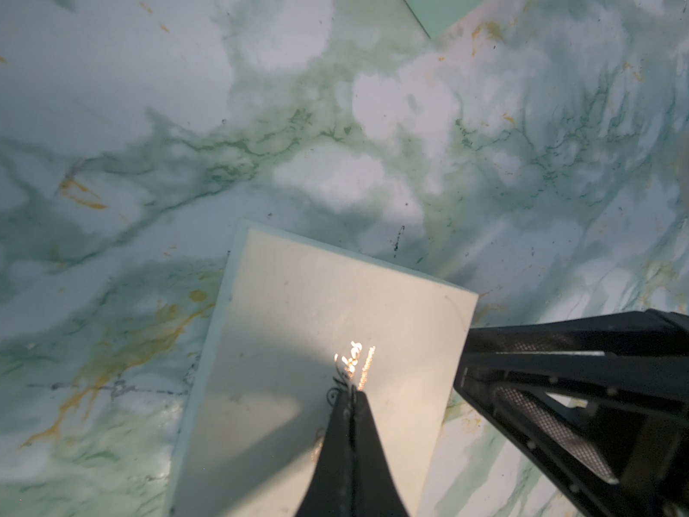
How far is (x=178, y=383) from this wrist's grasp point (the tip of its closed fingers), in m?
0.062

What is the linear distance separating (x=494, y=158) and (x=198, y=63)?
0.145 metres

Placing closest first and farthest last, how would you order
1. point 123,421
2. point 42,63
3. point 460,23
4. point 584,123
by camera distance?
point 42,63 → point 123,421 → point 460,23 → point 584,123

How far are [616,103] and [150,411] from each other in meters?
0.313

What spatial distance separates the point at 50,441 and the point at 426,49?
0.656ft

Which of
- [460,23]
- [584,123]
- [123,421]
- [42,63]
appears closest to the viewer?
[42,63]

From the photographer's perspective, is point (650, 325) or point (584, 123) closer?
point (650, 325)

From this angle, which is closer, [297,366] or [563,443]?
[297,366]

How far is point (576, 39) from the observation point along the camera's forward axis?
171 mm

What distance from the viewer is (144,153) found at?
92mm

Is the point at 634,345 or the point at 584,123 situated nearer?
the point at 634,345

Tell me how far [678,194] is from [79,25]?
414 millimetres

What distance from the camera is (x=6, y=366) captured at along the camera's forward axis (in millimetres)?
87

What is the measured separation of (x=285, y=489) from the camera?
0.092 metres

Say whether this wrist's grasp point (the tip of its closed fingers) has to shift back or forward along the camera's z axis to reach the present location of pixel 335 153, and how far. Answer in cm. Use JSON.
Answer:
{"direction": "forward", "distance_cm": 2.2}

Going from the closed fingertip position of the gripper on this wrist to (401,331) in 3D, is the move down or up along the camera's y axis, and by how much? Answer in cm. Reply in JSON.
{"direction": "up", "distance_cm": 2.3}

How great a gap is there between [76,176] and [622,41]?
309mm

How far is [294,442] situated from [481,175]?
5.70 inches

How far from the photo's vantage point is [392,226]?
137 millimetres

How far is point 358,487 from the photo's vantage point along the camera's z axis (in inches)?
2.48

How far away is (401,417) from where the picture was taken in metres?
0.109

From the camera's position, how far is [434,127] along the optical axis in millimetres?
138

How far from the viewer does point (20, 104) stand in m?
0.079

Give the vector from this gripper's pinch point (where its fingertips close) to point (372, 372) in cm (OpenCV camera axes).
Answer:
(1.1, -1.1, 0.3)

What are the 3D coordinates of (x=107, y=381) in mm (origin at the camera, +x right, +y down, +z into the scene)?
(-81, 39, 99)

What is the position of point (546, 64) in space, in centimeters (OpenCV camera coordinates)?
(11.6, -10.4, 16.3)

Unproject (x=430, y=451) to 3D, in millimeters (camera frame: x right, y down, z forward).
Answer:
(34, 72, 119)
